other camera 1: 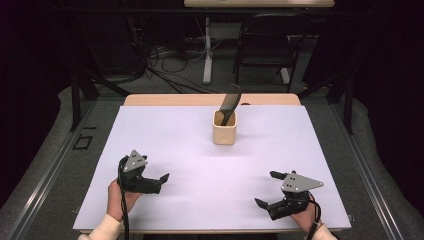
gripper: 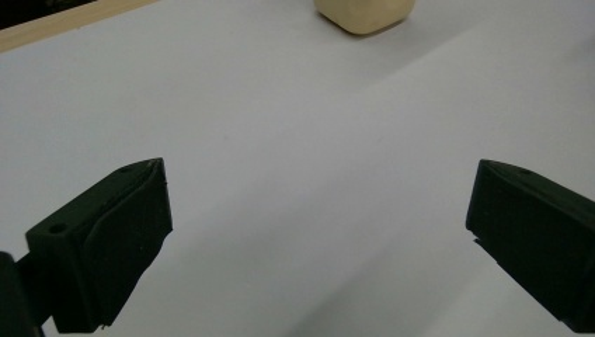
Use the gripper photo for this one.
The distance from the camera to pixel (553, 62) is 26.6 centimeters.
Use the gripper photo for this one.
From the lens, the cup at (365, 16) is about 26.9 centimeters away.
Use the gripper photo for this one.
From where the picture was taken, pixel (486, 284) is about 16.1 centimeters away.
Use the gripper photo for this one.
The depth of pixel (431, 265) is 16.7 centimeters.
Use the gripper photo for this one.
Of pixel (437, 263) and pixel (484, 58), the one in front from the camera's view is pixel (437, 263).
